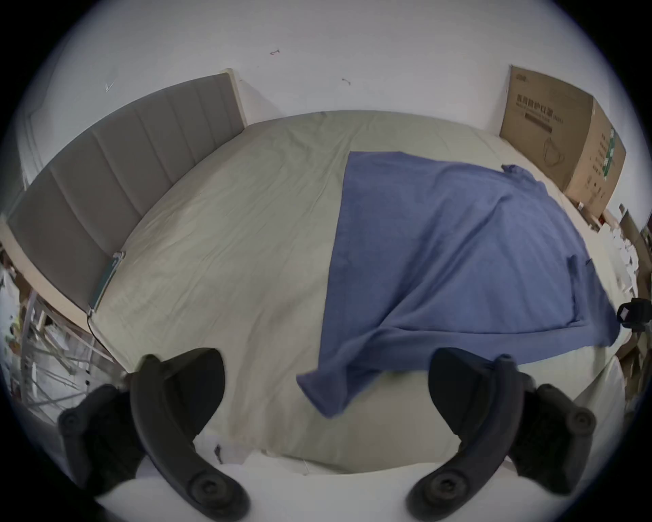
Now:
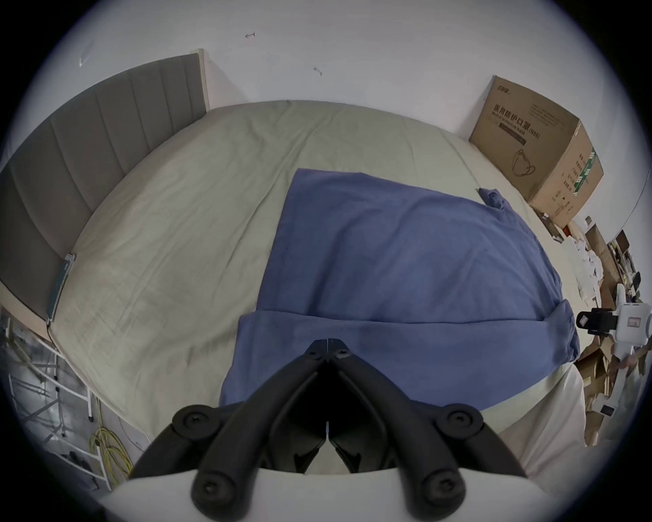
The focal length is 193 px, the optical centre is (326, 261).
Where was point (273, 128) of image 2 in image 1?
[315, 137]
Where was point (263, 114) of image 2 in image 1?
[302, 126]
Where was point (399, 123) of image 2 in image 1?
[431, 124]
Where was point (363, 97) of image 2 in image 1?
[393, 102]
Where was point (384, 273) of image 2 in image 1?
[439, 254]
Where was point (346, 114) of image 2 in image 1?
[380, 120]
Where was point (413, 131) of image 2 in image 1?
[446, 130]
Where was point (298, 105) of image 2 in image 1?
[333, 115]
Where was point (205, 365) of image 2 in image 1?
[268, 342]
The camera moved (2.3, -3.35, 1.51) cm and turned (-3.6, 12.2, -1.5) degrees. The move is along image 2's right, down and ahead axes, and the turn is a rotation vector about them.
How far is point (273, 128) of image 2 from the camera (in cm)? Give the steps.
In image 1: (315, 137)
Lens distortion: too large to triangulate
Estimated depth ≈ 45.5 cm
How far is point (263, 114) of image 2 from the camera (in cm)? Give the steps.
In image 1: (302, 126)
Lens distortion: too large to triangulate
Estimated depth ≈ 55.1 cm
